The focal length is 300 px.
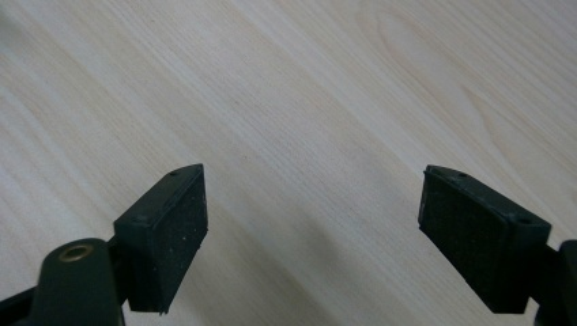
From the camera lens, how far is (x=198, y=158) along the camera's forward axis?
136mm

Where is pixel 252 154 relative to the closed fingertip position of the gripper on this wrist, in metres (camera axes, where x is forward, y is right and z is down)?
(0.029, -0.026, -0.011)

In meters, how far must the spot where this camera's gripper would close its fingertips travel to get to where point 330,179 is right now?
0.035

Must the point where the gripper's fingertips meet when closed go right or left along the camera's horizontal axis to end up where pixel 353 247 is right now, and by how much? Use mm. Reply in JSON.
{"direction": "right", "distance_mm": 22}

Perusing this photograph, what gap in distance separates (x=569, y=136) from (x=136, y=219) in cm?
24.5

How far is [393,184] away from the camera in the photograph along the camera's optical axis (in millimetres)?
152

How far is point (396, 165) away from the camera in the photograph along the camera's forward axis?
0.509 ft

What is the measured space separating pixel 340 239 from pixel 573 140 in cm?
17.0

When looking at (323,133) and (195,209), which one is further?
(323,133)

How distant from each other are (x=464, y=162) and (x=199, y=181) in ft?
0.482

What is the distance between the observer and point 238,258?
12.7 centimetres

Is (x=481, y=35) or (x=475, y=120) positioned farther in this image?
(x=481, y=35)

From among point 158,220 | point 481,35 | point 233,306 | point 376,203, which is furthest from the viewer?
point 481,35

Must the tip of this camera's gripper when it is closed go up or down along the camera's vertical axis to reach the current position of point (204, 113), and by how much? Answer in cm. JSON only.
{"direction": "up", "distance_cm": 3.0}

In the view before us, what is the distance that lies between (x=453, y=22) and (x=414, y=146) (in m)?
0.100

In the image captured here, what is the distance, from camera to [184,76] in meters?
0.146

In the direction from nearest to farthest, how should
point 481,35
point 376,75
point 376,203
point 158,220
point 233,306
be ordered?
point 158,220 → point 233,306 → point 376,203 → point 376,75 → point 481,35

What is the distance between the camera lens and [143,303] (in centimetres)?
6.8

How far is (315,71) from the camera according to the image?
0.162 metres

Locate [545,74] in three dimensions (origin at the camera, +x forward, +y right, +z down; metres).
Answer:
(0.198, 0.173, -0.060)

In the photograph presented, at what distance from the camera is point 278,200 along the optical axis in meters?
0.137

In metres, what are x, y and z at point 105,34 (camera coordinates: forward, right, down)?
(0.144, -0.089, -0.063)

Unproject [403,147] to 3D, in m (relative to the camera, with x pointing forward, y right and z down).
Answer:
(0.159, 0.062, -0.008)

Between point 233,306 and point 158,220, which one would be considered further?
point 233,306

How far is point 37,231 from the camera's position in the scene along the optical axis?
115 mm

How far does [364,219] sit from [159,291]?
0.101 meters

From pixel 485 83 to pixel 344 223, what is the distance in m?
0.132
